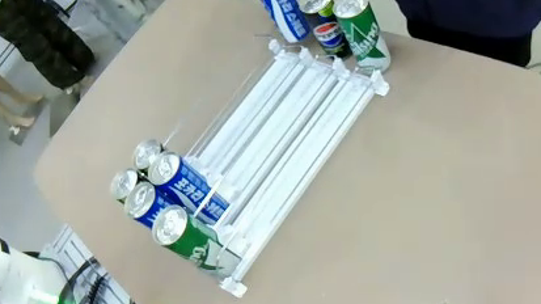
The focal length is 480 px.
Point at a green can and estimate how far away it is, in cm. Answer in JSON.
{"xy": [177, 229], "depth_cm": 54.7}
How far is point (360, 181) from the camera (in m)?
0.652
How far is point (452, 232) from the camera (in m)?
0.567
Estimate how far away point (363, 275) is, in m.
0.584
